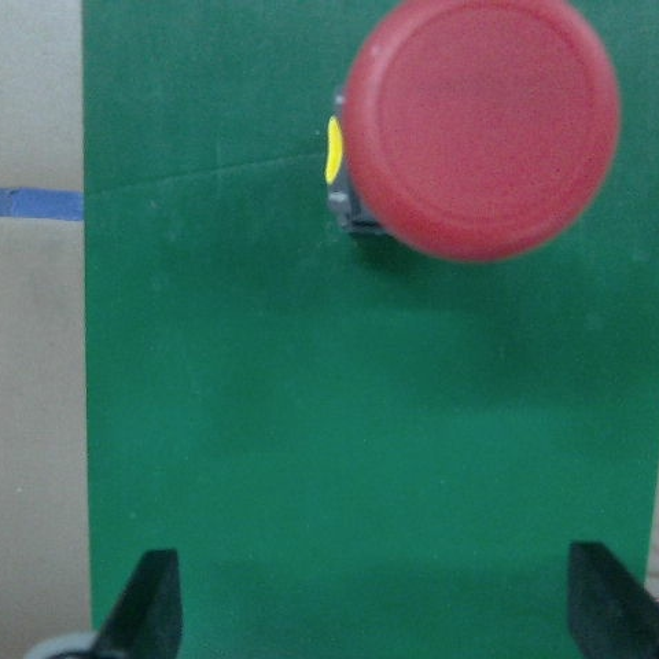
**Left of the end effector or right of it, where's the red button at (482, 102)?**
right

